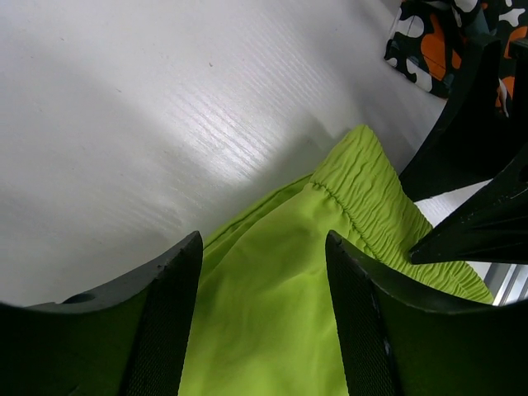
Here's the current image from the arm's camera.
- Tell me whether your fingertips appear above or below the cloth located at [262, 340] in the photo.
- Above.
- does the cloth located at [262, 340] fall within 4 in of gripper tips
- Yes.
